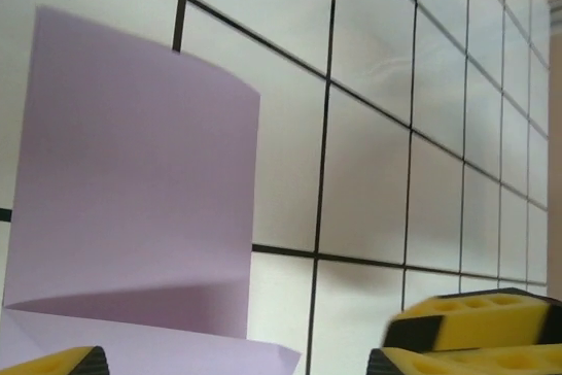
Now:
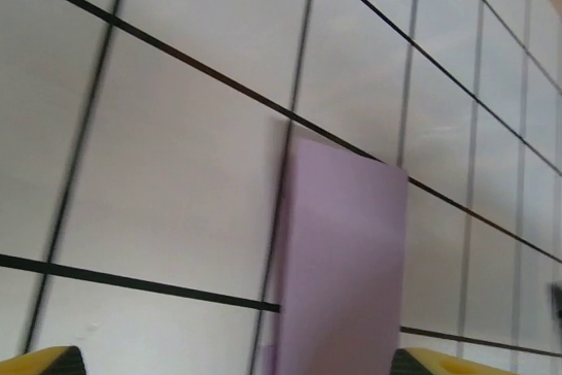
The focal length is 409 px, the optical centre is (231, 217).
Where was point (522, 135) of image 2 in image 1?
[466, 49]
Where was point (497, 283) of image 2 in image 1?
[442, 207]
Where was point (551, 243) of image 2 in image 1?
[495, 166]
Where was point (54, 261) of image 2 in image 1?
out of view
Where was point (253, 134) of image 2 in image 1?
[128, 14]
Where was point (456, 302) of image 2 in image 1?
[399, 227]
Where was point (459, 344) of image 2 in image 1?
[403, 273]
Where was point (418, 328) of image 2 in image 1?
[357, 256]
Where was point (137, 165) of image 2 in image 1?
out of view
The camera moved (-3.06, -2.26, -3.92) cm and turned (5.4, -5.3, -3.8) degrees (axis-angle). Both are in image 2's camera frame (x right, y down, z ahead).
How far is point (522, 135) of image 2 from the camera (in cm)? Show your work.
Same point in image 1: (466, 49)
Lens distortion: small
With the camera's turn undone = (466, 49) rotated by (-5.4, 5.3, 3.8) degrees = (520, 101)
Parallax in y = 101 − 135 = -34 px
Pixels from centre = 101 − 217 = -116 px
Depth = (focal length × move down − pixels from centre × move ahead) / parallax = (409 × (-2.26) − (-116) × (-3.92)) / (-34) = (-924.34 − 454.72) / (-34) = -1379.06 / (-34) = 40.6 cm
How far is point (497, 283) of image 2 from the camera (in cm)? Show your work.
Same point in image 1: (442, 207)
Lens distortion: small
With the camera's turn undone = (442, 207) rotated by (-5.4, 5.3, 3.8) degrees = (492, 262)
Parallax in y = 262 − 283 = -21 px
Pixels from centre = 262 − 217 = 45 px
Depth = (focal length × move down − pixels from centre × move ahead) / parallax = (409 × (-2.26) − 45 × (-3.92)) / (-21) = (-924.34 − (-176.4)) / (-21) = -747.94 / (-21) = 35.6 cm
